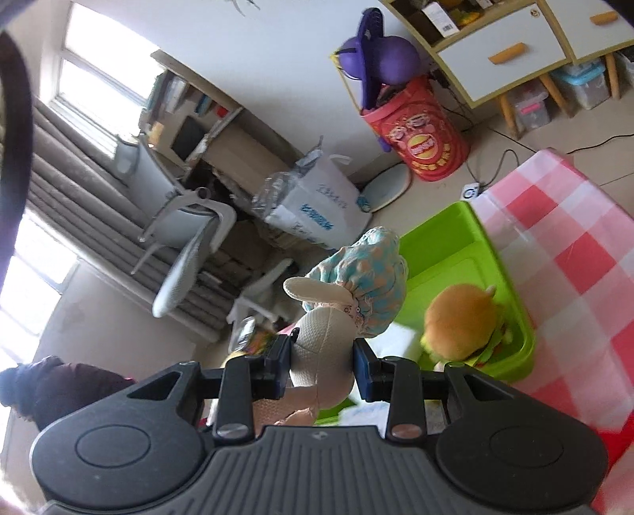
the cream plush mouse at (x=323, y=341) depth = 13 centimeters.
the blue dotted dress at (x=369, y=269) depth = 16 centimeters.
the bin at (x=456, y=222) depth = 33 centimeters.
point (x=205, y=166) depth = 118 centimeters.
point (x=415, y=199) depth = 103 centimeters.
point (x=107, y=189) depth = 142 centimeters.
